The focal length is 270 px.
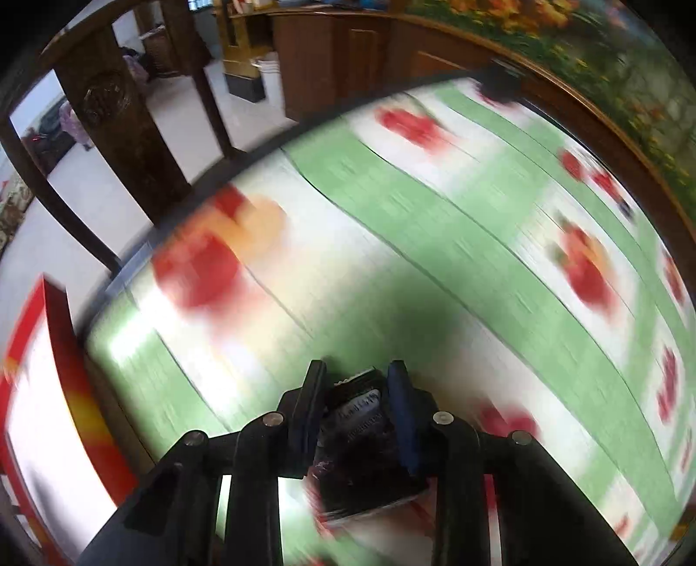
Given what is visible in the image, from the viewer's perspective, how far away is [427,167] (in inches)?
7.05

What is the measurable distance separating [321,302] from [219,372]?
0.066 meters

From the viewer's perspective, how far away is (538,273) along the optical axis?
153 millimetres

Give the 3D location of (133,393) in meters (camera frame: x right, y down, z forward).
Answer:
(-0.132, 0.056, 0.111)

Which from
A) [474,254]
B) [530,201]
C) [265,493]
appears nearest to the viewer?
[265,493]

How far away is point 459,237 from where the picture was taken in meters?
0.158

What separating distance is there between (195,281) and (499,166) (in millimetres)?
249

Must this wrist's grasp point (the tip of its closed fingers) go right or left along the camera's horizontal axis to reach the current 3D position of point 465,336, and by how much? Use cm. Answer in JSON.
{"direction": "right", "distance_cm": 5.8}

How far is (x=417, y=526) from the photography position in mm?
98

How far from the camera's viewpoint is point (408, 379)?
103mm

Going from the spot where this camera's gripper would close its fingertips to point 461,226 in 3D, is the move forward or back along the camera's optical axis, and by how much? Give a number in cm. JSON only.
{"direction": "forward", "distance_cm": 3.2}

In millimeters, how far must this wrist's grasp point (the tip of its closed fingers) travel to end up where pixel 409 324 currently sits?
37

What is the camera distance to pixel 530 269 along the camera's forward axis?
153 mm

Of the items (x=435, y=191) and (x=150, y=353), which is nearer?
(x=150, y=353)

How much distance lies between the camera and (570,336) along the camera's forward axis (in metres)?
0.138

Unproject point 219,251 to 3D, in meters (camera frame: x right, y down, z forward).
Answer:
(-0.081, -0.029, 0.145)

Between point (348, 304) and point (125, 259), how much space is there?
162mm

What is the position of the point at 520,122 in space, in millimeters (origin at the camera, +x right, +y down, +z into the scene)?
(203, -217, 228)

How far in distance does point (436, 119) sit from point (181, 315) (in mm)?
265

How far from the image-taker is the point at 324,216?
15.7 centimetres

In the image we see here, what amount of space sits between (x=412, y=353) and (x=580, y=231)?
19.8 centimetres

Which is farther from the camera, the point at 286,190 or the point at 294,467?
the point at 286,190

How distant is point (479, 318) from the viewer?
0.139 m

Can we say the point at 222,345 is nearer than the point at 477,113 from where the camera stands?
Yes

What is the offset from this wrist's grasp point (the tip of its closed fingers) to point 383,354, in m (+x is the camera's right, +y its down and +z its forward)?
(0.013, -0.009, 0.001)

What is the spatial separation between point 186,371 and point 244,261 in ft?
0.232

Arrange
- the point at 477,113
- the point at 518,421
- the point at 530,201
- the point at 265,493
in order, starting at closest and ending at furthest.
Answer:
the point at 265,493, the point at 518,421, the point at 530,201, the point at 477,113
